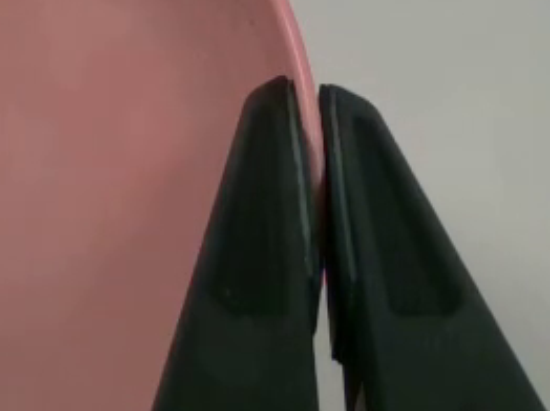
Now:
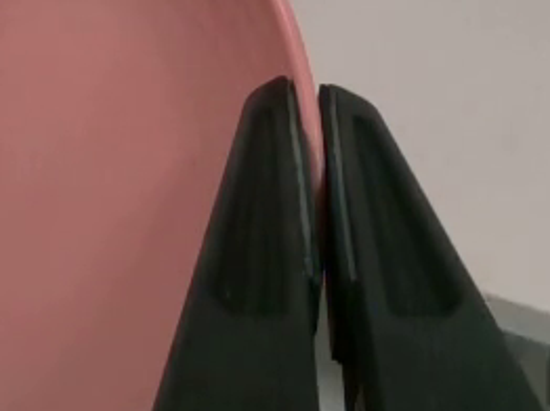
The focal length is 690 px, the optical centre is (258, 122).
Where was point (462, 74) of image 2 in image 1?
hidden
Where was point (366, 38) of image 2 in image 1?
hidden
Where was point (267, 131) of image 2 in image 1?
on the gripper
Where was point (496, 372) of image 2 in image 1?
on the gripper
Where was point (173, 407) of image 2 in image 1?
on the gripper
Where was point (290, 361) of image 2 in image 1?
on the gripper
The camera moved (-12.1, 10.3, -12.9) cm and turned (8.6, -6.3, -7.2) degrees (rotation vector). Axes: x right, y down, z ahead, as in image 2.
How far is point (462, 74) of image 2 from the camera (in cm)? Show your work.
Match in image 1: hidden, so can't triangulate
Depth by eye ≈ 58.1 cm
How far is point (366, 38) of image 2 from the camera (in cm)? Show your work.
Match in image 1: hidden, so can't triangulate
Depth by eye ≈ 62.0 cm
